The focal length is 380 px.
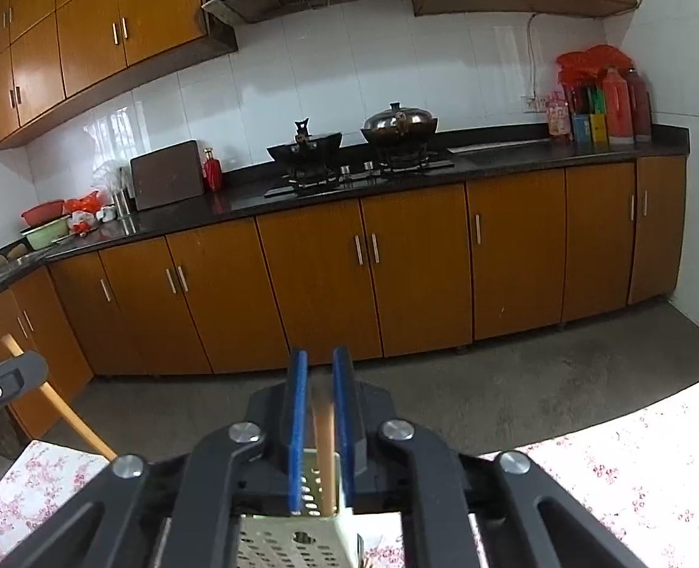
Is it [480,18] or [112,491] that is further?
[480,18]

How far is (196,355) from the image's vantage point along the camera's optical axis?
1.60 metres

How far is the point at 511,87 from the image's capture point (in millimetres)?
1619

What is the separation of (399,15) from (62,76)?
67.47 inches

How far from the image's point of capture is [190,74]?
1.63m

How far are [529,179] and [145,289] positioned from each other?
1.61 metres

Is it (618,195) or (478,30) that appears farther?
(478,30)

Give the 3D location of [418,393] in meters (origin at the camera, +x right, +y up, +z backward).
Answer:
(0.270, -0.423, -1.417)

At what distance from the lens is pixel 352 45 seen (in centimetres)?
157.4

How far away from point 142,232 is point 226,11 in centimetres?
103.4

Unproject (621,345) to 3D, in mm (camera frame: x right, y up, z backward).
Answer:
(1202, -280, -1337)

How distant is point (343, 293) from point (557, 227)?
0.89m

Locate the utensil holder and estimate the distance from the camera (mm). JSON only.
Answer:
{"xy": [295, 548], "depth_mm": 235}

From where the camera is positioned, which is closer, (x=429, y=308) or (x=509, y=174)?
(x=509, y=174)

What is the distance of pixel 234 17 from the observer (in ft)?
4.48

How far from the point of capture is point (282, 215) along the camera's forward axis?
1330 millimetres

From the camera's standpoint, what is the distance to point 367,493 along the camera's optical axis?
0.07 m

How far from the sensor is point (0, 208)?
5.101 feet
